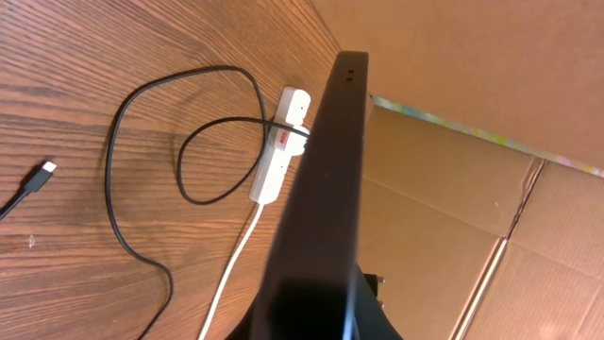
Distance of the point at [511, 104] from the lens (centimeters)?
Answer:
About 56.1 cm
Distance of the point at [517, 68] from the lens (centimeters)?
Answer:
About 43.9 cm
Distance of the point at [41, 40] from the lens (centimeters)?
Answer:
About 22.8 cm
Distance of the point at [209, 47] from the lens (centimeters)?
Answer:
About 35.6 cm
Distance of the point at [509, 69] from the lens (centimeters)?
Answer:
About 45.0 cm
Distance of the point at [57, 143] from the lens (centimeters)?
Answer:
About 26.1 cm
